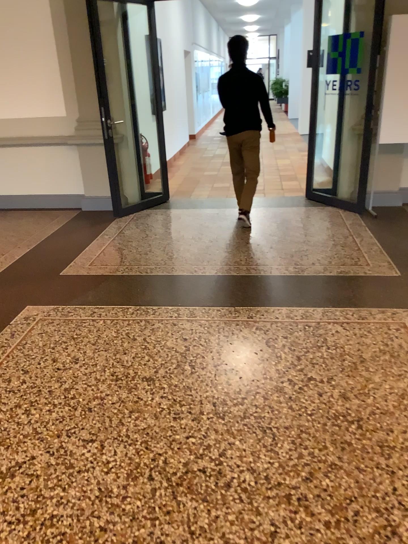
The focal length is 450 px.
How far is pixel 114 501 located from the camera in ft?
5.53

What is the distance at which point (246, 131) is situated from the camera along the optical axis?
454 centimetres

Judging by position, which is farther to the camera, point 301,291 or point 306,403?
point 301,291

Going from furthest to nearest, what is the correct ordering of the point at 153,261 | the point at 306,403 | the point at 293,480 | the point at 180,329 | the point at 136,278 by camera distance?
the point at 153,261, the point at 136,278, the point at 180,329, the point at 306,403, the point at 293,480

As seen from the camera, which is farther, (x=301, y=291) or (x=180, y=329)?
(x=301, y=291)

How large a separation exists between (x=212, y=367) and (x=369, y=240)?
2431 mm

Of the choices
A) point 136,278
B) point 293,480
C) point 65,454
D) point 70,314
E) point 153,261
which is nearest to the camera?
point 293,480

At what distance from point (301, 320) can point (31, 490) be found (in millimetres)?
1792

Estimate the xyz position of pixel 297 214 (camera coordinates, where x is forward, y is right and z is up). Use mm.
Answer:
(4957, 1040, 566)

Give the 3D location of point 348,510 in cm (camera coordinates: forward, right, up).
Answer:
(162, 52, -88)

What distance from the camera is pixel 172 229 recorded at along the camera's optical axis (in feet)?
15.4

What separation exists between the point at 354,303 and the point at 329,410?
3.75 feet

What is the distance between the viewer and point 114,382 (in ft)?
7.73

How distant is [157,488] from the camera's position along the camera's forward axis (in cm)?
173

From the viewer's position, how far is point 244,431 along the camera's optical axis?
6.55 ft

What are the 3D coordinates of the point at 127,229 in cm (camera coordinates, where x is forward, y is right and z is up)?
(477, -80, 39)

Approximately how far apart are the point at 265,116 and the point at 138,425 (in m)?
3.55

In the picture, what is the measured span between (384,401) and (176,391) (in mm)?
1007

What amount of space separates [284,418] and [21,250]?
126 inches

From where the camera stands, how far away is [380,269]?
3566 millimetres

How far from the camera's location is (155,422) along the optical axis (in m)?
2.07

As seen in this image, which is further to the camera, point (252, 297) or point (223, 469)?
point (252, 297)

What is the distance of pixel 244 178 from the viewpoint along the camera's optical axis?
466 centimetres
